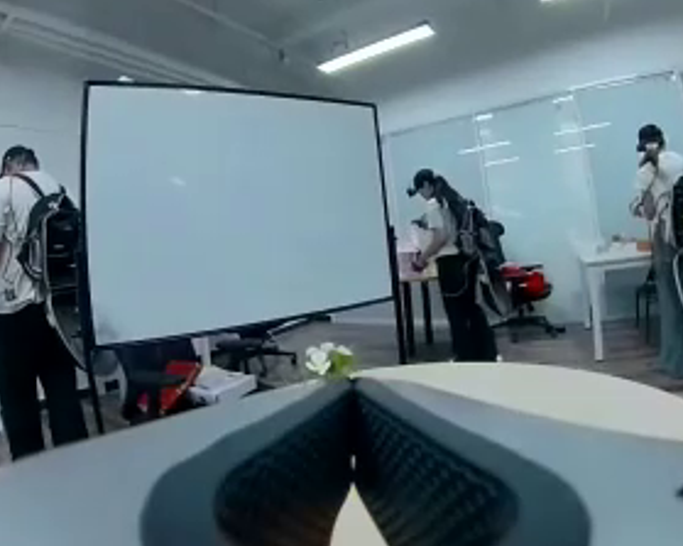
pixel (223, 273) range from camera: 1.27 m
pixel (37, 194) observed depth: 1.41 m
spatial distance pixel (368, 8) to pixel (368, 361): 3.55 m
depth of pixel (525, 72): 3.35 m
